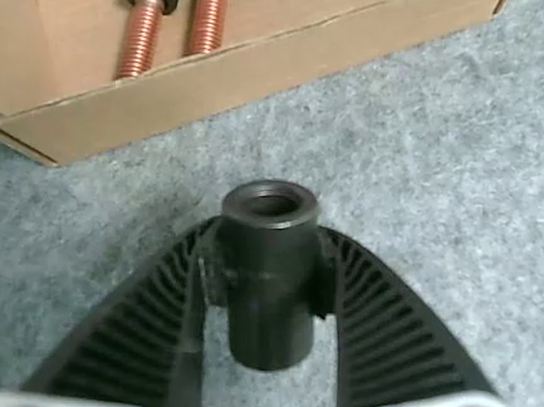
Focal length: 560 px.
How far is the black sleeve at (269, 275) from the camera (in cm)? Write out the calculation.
Actual span ≈ 4.0 cm
Endpoints: (269, 180), (269, 371)
Span in pixels = 371 - 180 = 191 px
Distance = focal length * actual span / span in pixels = 560 * 4.0 / 191 = 11.7 cm
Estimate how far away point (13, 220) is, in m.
0.170
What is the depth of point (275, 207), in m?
0.124
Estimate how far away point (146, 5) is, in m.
0.179
